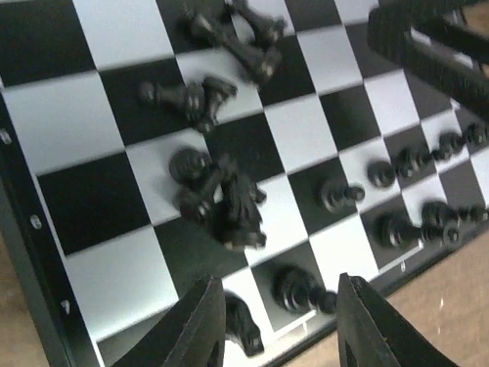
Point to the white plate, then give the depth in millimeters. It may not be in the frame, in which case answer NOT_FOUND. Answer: NOT_FOUND
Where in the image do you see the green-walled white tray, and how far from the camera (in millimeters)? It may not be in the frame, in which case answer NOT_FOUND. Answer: NOT_FOUND
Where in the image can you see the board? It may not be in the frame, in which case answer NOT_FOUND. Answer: 110,20
